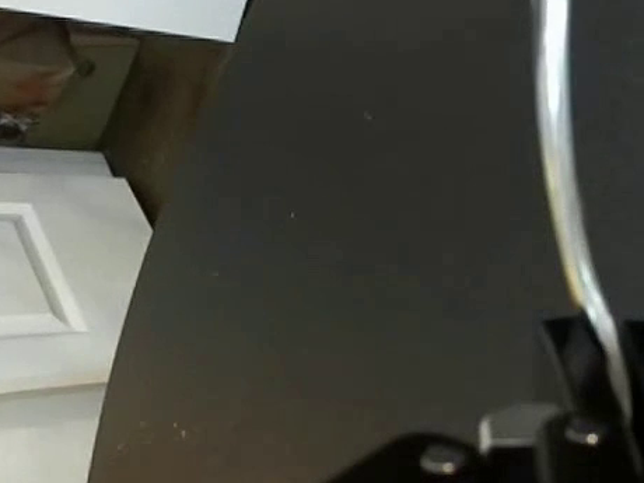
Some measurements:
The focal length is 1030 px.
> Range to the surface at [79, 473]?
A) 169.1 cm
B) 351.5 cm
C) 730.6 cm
A)
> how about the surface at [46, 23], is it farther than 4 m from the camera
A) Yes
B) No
B)
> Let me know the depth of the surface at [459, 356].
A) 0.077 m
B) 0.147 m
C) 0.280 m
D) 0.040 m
C)
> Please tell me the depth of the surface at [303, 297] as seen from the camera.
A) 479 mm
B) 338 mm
B)
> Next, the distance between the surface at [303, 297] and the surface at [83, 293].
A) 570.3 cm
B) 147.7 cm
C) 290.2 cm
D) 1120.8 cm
B)
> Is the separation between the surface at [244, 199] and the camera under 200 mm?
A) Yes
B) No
B)
